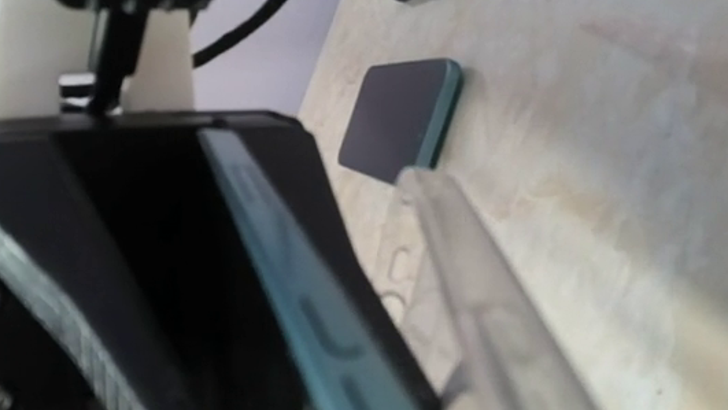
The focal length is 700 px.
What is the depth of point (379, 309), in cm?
10.9
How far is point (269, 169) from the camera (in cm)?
12.9
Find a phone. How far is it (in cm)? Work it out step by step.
Position in the image: (406, 103)
Opposite edges: (380, 180), (420, 60)
Span in pixels = √((420 − 380)² + (180 − 60)²) = 126 px
Real span ≈ 7.0 cm
Distance = focal length × real span ÷ span in pixels = 700 × 7.0 ÷ 126 = 38.9 cm
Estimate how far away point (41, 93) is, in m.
0.15
